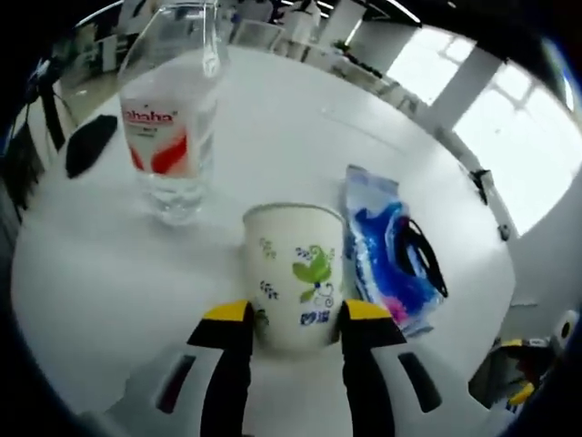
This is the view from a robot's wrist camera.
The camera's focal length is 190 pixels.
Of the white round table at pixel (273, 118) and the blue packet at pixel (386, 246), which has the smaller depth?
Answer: the blue packet
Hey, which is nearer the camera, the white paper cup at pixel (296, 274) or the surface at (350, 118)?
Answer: the white paper cup at pixel (296, 274)
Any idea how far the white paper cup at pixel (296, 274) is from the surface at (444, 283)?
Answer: 23.3 centimeters
